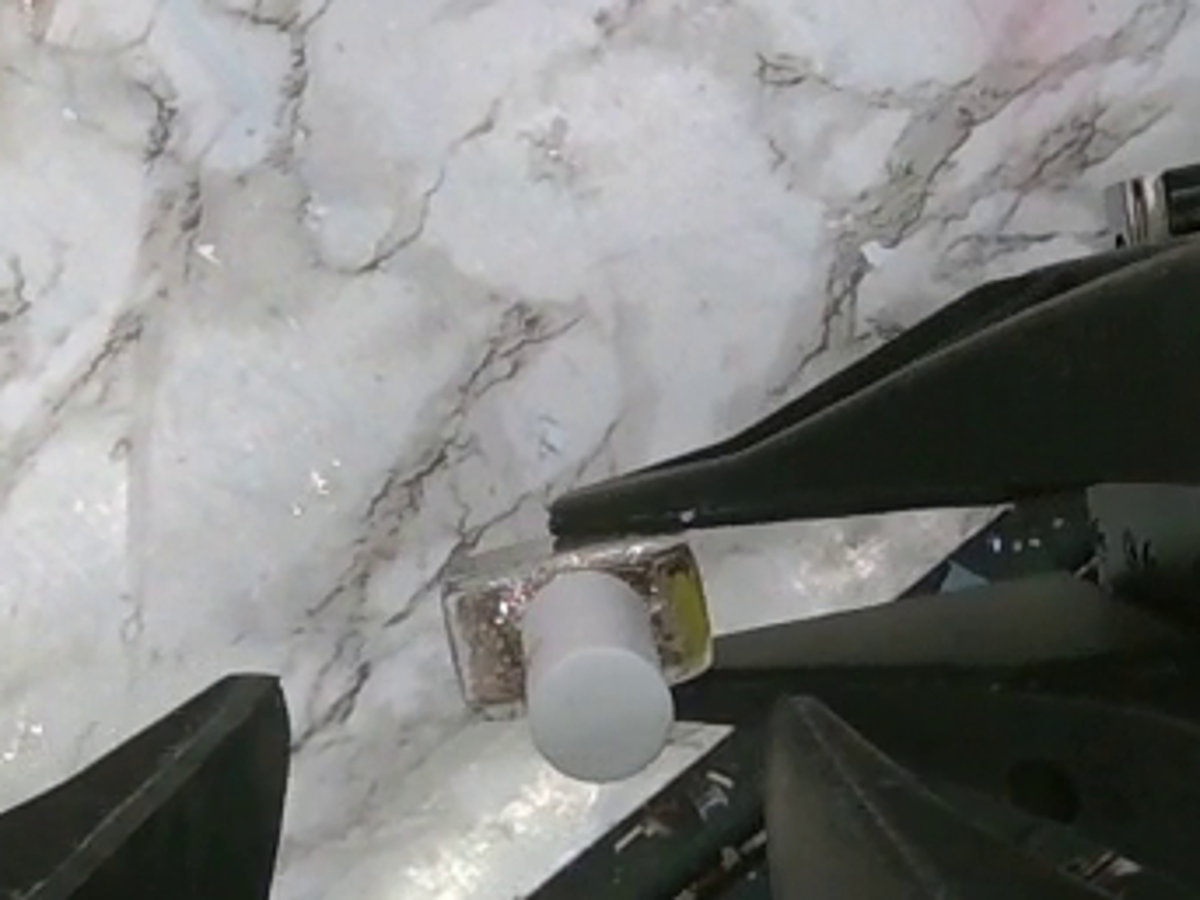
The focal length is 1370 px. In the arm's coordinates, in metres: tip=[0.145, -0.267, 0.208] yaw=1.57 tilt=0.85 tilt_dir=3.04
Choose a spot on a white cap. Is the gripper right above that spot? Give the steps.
White cap: at (600, 698)
Where the gripper would land: (499, 695)
Error right in the picture: about 0.009 m
Error up in the picture: about 0.004 m
Picture right, in the arm's axes = (cos(yaw), sin(yaw)) = (cos(1.57), sin(1.57)) = (0.001, 1.000)
Picture up, in the arm's axes = (-sin(yaw), cos(yaw)) = (-1.000, 0.001)
Move = error right * picture right + error up * picture up = 0.009 * (0.001, 1.000) + 0.004 * (-1.000, 0.001) = (-0.004, 0.009) m
Target = tip + move = (0.145, -0.267) + (-0.004, 0.009) = (0.141, -0.258) m
Distance to move = sqrt((-0.004)^2 + 0.009^2) = 0.010 m
Lined up (within 0.02 m)? 0.010 < 0.02, so yes
